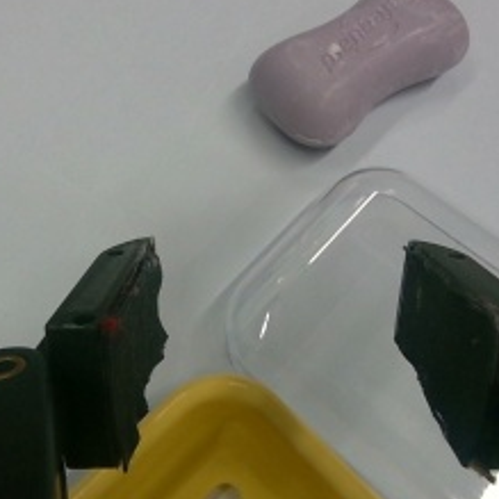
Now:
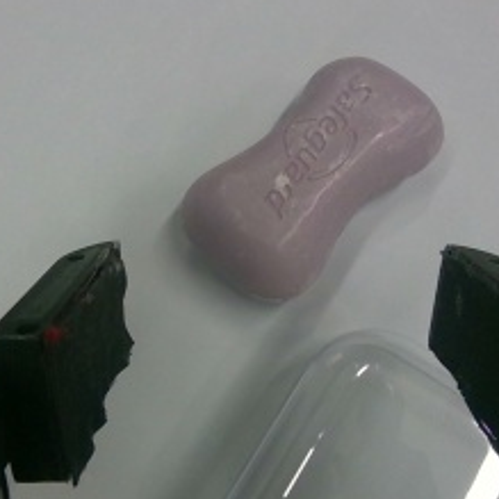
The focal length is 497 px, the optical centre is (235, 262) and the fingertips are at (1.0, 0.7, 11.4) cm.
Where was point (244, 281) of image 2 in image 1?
[293, 120]
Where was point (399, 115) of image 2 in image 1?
[434, 15]
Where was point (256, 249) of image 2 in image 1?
[308, 93]
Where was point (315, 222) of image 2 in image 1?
[357, 81]
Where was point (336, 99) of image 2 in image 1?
out of view
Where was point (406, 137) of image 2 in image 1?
[438, 34]
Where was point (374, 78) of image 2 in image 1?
out of view
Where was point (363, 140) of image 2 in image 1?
[403, 30]
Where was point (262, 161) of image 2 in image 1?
[322, 34]
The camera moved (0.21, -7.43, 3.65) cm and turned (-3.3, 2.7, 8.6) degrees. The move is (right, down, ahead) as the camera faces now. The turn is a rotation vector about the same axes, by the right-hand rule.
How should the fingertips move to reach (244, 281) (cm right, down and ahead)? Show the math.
Same point in image 1: (293, 120)
Lens distortion: small
Corrected for the turn = (293, 120) rotated by (3.3, -2.7, -8.6) degrees = (246, 84)
Disparity in y = 84 - 281 = -197 px
Pixels from centre = 84 - 262 = -178 px
Depth = (focal length · move down - pixels from centre · move ahead) / disparity = (497 · (-7.43) - (-178) · 3.65) / (-197) = (-3692.71 - (-649.7)) / (-197) = -3043.01 / (-197) = 15.4 cm
Right of the camera = (x - centre x) · depth / focal length = (244 - 235) · 15.4 / 497 = 0.3 cm
Down from the camera = (y - centre y) · depth / focal length = (281 - 262) · 15.4 / 497 = 0.6 cm
Offset = (right, down, depth) - fingertips = (0.3, 0.6, 15.4) - (1.0, 0.7, 11.4) = (-0.7, -0.1, 4.0) cm
Between the fingers? no
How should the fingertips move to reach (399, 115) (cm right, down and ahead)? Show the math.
Same point in image 1: (434, 15)
Lens distortion: small
Corrected for the turn = (434, 15) rotated by (3.3, -2.7, -8.6) degrees = (372, -43)
Disparity in y = -43 - 115 = -158 px
Pixels from centre = -43 - 262 = -305 px
Depth = (focal length · move down - pixels from centre · move ahead) / disparity = (497 · (-7.43) - (-305) · 3.65) / (-158) = (-3692.71 - (-1113.25)) / (-158) = -2579.46 / (-158) = 16.3 cm
Right of the camera = (x - centre x) · depth / focal length = (399 - 235) · 16.3 / 497 = 5.4 cm
Down from the camera = (y - centre y) · depth / focal length = (115 - 262) · 16.3 / 497 = -4.8 cm
Offset = (right, down, depth) - fingertips = (5.4, -4.8, 16.3) - (1.0, 0.7, 11.4) = (4.4, -5.5, 4.9) cm
Between the fingers? no
